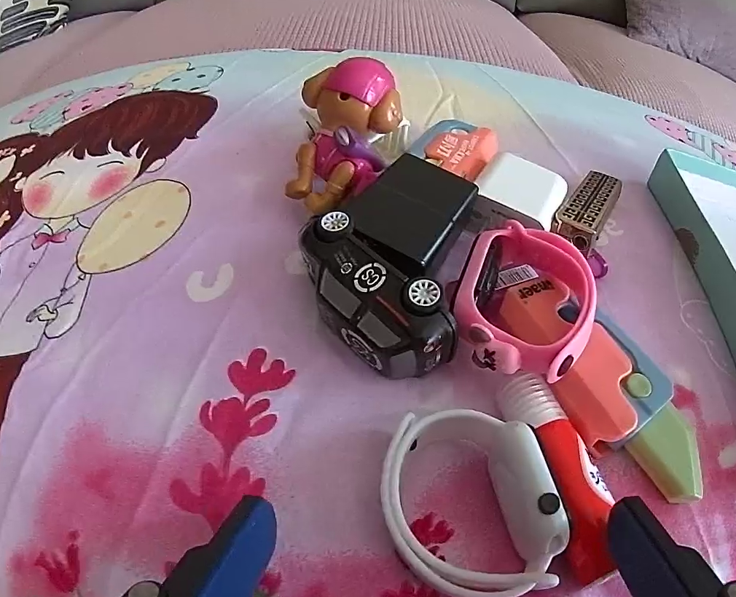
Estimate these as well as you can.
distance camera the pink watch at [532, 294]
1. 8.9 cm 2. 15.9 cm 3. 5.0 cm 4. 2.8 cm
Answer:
2
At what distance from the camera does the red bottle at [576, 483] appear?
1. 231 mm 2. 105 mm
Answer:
2
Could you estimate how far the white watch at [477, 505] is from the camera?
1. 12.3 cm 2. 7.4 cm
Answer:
1
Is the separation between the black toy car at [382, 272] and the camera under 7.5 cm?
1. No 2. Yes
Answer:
1
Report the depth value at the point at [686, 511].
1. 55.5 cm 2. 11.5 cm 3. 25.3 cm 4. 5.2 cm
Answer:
2
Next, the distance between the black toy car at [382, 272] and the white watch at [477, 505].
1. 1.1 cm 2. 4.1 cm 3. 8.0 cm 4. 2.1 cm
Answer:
3
